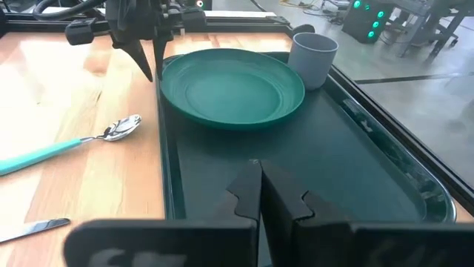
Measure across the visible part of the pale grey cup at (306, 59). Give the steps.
True size ≈ 8.2 cm
Edge pixels: (289, 54), (330, 67)
Size in pixels = √((330 − 289)² + (67 − 54)²) = 43 px
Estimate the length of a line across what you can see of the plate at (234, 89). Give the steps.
True size ≈ 24.9 cm
Edge pixels: (161, 89), (304, 89)
Size in pixels = 304 − 161 = 143 px
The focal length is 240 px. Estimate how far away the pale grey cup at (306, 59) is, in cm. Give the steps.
Distance = focal length × true size ÷ size in pixels = 240 × 8.2 ÷ 43 = 45.8 cm
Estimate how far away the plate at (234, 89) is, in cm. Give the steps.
Distance = focal length × true size ÷ size in pixels = 240 × 24.9 ÷ 143 = 41.8 cm
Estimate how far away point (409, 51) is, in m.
3.103
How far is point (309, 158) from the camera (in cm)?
35.1
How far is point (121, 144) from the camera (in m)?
0.336
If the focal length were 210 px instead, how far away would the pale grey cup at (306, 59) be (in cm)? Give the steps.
Distance = focal length × true size ÷ size in pixels = 210 × 8.2 ÷ 43 = 40.0 cm
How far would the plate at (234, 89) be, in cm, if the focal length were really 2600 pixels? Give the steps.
Distance = focal length × true size ÷ size in pixels = 2600 × 24.9 ÷ 143 = 452.7 cm
